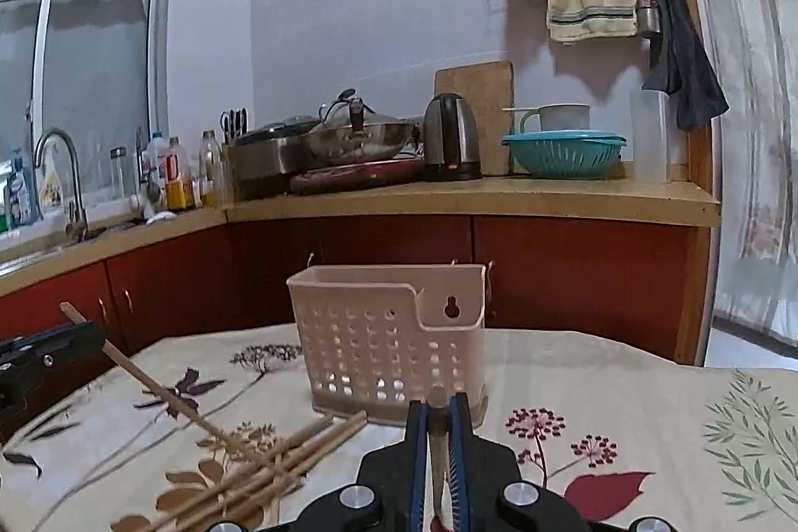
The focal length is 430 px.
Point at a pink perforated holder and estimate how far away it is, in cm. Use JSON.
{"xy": [383, 331], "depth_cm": 37.7}
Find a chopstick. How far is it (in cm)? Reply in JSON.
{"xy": [112, 351], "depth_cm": 18.0}
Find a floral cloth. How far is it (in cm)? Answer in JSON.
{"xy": [743, 461], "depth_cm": 28.9}
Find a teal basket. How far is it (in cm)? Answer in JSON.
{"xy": [569, 156], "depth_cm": 87.8}
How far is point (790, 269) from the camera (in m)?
1.002
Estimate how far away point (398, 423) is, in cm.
40.5
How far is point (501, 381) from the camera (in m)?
0.481
